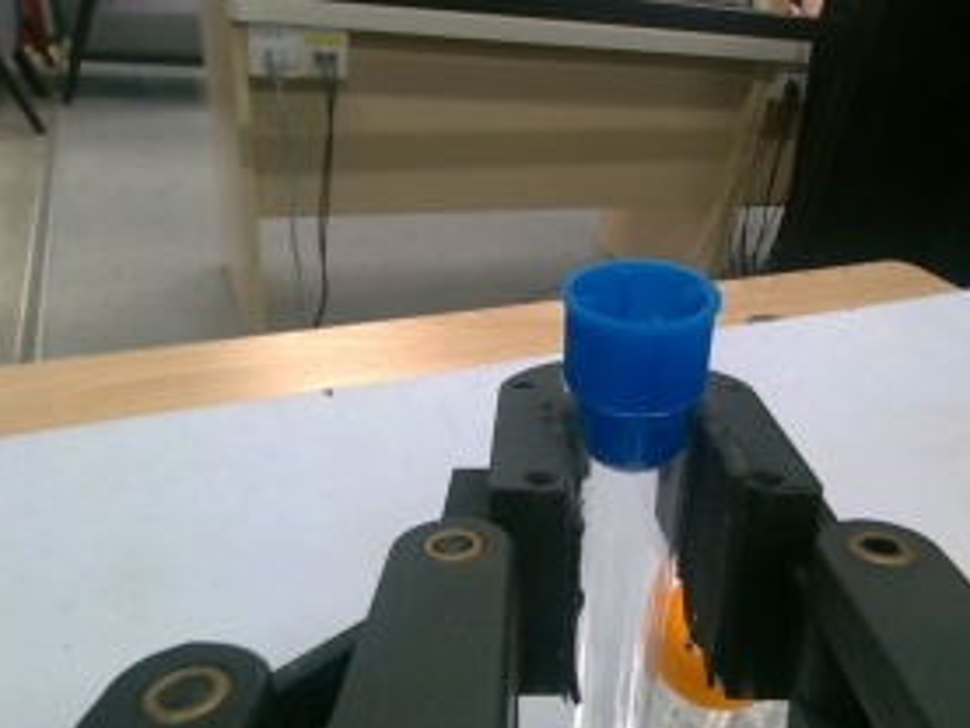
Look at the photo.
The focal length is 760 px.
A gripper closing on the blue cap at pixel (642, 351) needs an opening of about two centimetres.
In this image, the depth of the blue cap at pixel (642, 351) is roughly nine centimetres.
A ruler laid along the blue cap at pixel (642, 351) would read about three centimetres.
